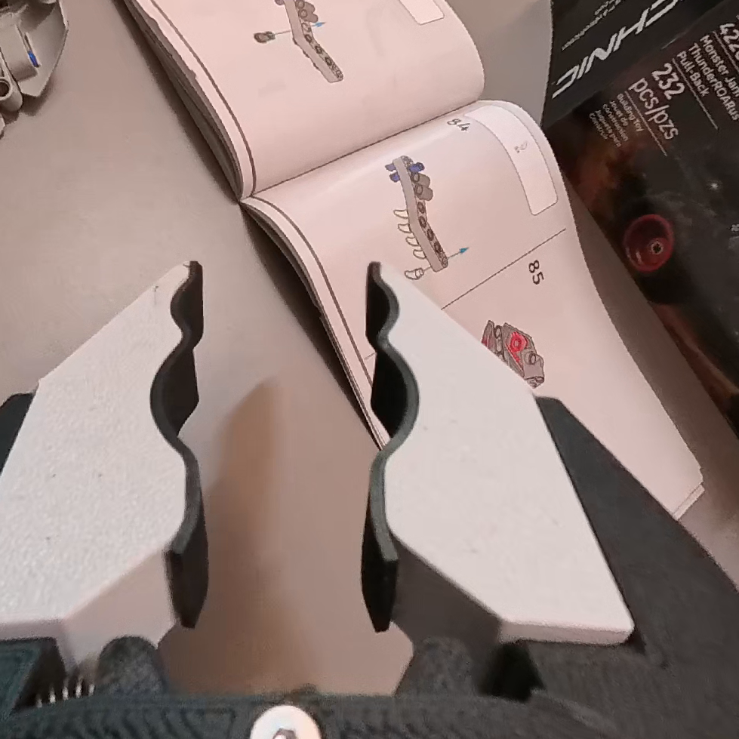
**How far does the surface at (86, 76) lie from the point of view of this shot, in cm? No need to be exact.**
Maybe 19 cm.

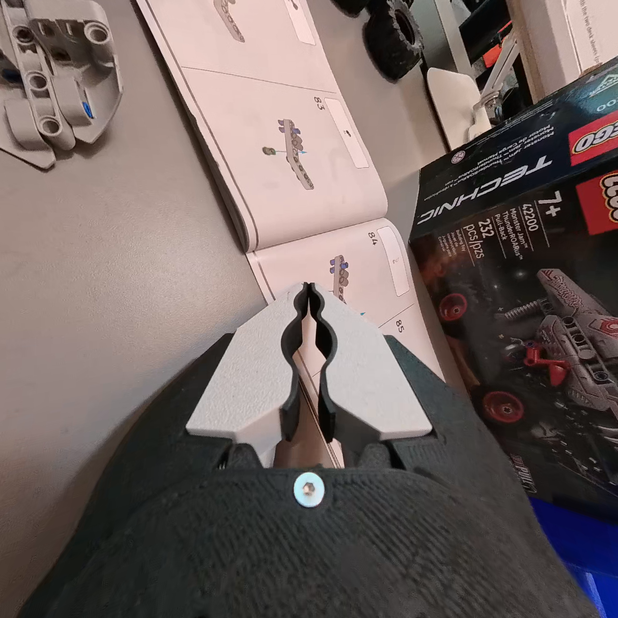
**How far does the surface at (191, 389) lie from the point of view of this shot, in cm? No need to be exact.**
Maybe 7 cm.

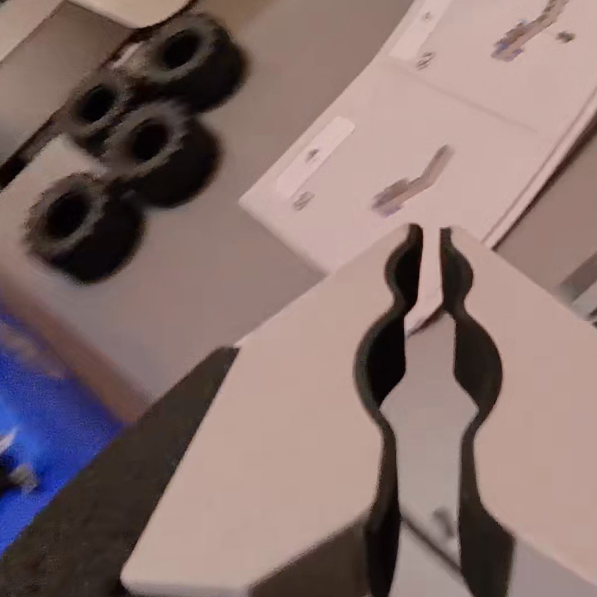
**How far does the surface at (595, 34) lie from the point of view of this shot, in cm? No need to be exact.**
Maybe 25 cm.

